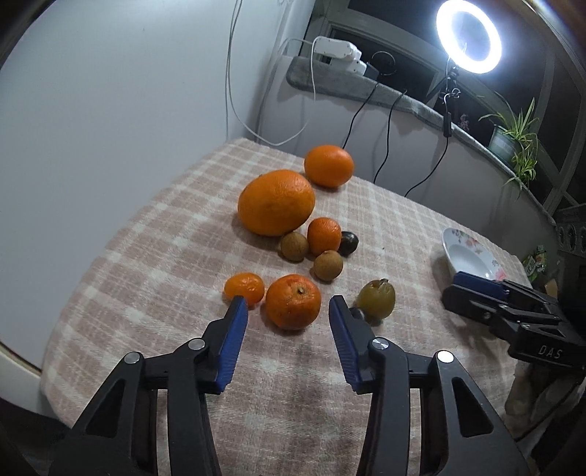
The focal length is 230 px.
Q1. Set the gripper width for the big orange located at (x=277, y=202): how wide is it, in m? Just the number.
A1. 0.070

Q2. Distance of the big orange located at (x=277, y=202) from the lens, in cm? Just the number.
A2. 18.1

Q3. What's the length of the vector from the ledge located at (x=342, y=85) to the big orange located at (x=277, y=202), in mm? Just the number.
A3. 429

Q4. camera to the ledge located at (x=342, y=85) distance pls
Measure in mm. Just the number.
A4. 417

